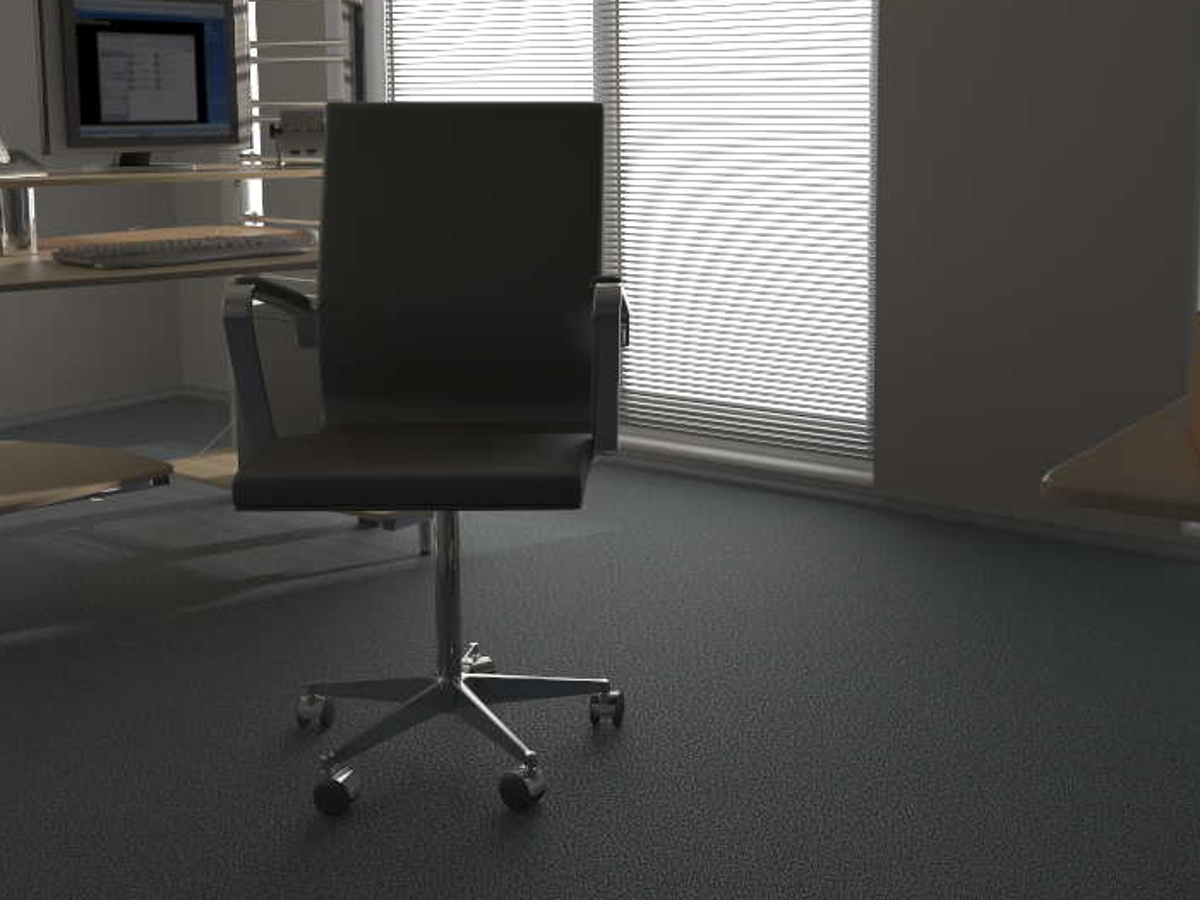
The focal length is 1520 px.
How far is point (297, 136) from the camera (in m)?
3.582
